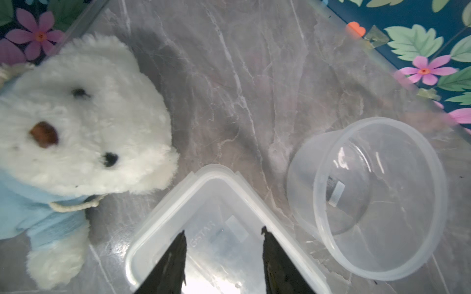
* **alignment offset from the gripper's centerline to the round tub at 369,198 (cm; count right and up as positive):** (22.3, -9.5)
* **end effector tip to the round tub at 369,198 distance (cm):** 27.7
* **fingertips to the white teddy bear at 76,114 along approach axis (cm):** 5.0
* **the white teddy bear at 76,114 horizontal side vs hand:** left
